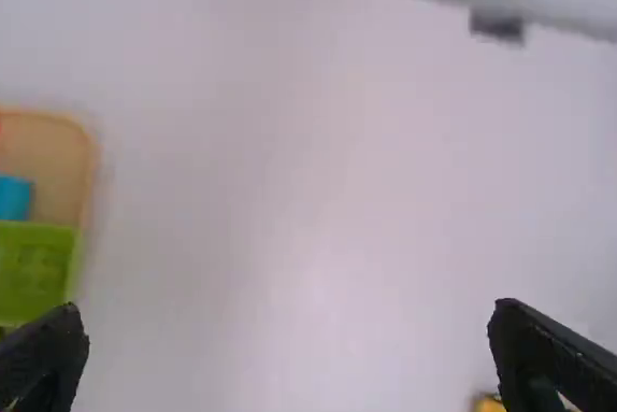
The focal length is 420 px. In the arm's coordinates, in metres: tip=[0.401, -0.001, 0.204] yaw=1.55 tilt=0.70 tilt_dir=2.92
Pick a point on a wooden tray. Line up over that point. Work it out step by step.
Wooden tray: at (47, 152)
Where the gripper would land: (238, 284)
Gap right in the image ≈ -0.147 m
Gap up in the image ≈ 0.098 m
Image right, in the arm's axes = (cos(yaw), sin(yaw)) = (cos(1.55), sin(1.55)) = (0.021, 1.000)
Image up, in the arm's axes = (-sin(yaw), cos(yaw)) = (-1.000, 0.021)
Move = gap right × image right + gap up × image up = -0.147 × (0.021, 1.000) + 0.098 × (-1.000, 0.021) = (-0.101, -0.145) m
New position = tip + move = (0.401, -0.001) + (-0.101, -0.145) = (0.300, -0.146) m
Length of the move = √((-0.101)² + (-0.145)²) = 0.177 m
Lined up to begin with (within 0.02 m)? 0.177 ≥ 0.02, so no
